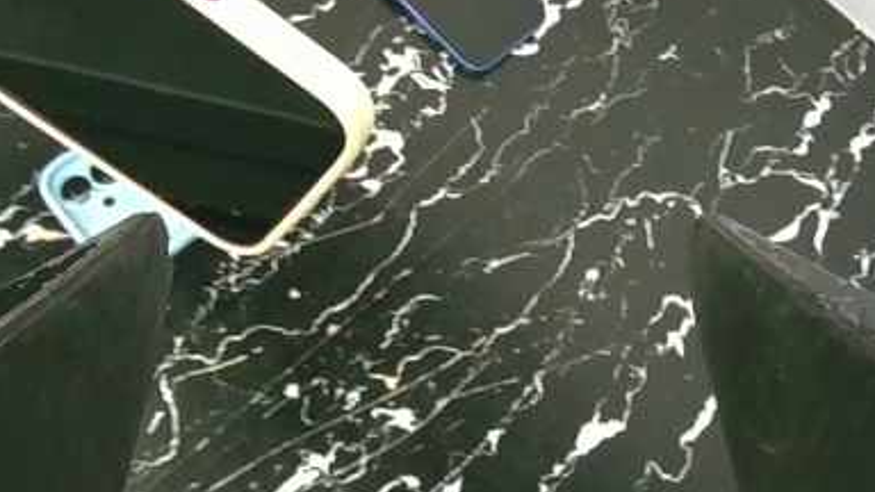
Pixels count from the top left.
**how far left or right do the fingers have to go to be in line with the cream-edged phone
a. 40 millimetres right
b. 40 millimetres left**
b

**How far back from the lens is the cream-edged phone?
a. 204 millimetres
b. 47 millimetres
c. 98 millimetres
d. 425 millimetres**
a

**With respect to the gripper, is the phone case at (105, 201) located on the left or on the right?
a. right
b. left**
b

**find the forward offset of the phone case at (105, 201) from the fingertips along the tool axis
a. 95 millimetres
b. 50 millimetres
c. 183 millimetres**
c

